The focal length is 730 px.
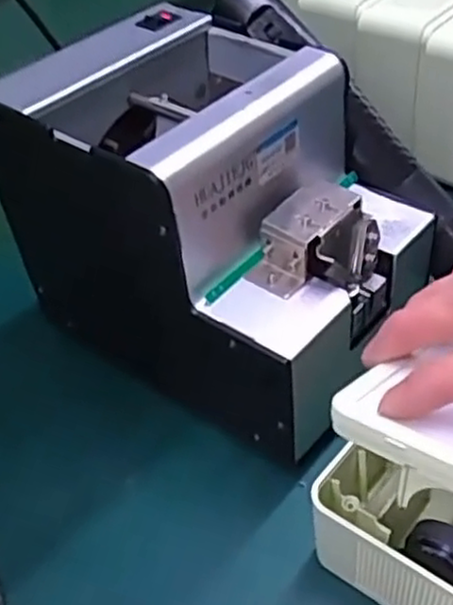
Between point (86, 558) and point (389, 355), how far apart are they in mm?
163

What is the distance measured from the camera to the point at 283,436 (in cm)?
33.1

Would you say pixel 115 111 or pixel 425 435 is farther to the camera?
pixel 115 111

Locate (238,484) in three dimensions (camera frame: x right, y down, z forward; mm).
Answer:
(6, 87, 342)

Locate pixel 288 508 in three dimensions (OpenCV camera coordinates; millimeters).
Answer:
(29, 96, 332)

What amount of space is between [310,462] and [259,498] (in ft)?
0.10

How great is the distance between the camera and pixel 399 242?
0.35 meters

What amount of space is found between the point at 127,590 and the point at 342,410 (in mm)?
133

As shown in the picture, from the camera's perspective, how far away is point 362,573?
0.993 ft

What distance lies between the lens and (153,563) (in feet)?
1.05

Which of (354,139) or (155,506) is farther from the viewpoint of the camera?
(354,139)

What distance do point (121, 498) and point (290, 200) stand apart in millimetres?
160

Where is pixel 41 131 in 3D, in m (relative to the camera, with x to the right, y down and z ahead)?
(-0.076, -0.070, 0.318)

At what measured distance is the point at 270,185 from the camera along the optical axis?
13.10 inches

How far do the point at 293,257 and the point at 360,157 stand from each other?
9.5 cm

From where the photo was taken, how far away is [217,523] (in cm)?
33.0

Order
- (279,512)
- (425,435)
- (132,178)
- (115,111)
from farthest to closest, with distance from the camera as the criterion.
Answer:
(115,111) → (279,512) → (132,178) → (425,435)

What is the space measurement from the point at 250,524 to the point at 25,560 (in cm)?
10.1

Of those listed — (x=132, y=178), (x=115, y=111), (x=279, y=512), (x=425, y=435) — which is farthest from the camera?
(x=115, y=111)

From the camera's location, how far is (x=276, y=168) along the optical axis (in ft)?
1.09

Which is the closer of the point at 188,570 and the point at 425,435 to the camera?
the point at 425,435

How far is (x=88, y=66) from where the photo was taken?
35.8 cm

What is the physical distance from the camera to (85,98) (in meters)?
0.35
